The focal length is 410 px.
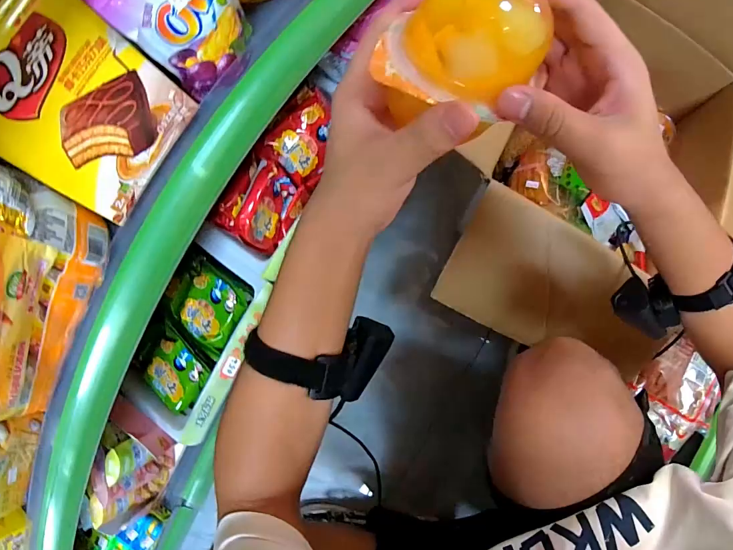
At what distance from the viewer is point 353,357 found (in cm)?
31.8

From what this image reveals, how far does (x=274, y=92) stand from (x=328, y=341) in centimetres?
19.3

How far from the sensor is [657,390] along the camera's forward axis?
0.549 m

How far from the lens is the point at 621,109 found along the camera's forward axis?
169 millimetres

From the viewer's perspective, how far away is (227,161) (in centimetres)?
28.9

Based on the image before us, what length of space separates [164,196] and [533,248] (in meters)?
0.378

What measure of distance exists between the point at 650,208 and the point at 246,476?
0.328m

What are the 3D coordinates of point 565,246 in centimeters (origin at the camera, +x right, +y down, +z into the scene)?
(22.5, -3.2, 42.8)

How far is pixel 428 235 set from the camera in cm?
71.0

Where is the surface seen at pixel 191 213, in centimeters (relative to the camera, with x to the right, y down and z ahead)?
(-13.2, -4.5, 28.5)

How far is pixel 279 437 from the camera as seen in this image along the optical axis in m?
0.275

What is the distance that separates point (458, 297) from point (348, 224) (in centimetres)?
27.2

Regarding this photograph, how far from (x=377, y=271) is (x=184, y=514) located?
53.9 centimetres

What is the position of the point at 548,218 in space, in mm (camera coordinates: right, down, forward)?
(204, -65, 428)

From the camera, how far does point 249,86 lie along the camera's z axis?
27.9 cm

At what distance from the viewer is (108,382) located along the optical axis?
10.77 inches

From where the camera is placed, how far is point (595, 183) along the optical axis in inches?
7.65
